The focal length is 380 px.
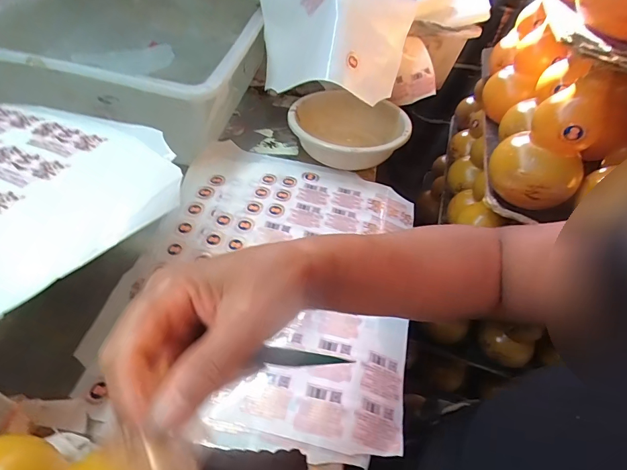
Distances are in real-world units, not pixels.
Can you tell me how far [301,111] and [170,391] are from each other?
0.56 metres

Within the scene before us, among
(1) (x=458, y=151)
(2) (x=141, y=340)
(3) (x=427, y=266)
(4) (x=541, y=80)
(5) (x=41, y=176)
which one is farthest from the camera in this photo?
(1) (x=458, y=151)

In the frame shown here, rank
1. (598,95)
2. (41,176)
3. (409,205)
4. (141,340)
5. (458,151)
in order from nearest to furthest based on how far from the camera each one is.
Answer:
(141,340), (41,176), (598,95), (409,205), (458,151)

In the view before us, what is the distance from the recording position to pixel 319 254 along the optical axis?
235 mm

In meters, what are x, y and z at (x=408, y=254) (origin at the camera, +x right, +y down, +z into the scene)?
(0.073, 0.015, 0.293)

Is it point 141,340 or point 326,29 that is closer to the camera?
point 141,340

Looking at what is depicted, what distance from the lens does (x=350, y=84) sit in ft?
1.77

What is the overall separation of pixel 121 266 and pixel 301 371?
245 millimetres

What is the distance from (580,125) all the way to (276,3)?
45.5 centimetres

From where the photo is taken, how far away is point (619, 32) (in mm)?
370

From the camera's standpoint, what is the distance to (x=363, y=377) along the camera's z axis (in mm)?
383

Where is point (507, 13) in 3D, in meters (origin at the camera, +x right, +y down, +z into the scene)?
(0.532, -0.610, 1.052)

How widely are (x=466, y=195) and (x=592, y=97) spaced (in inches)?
11.35

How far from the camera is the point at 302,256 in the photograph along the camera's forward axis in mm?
227

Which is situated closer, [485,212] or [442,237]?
[442,237]

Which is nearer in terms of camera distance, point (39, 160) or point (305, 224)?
point (39, 160)

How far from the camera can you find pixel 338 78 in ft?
1.73

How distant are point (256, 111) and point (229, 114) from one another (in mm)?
92

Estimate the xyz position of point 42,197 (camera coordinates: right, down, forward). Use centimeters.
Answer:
(-23.8, -3.3, 33.6)

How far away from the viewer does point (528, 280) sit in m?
0.30

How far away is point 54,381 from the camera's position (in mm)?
357

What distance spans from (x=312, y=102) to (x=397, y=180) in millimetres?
918

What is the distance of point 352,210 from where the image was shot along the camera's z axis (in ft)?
1.79
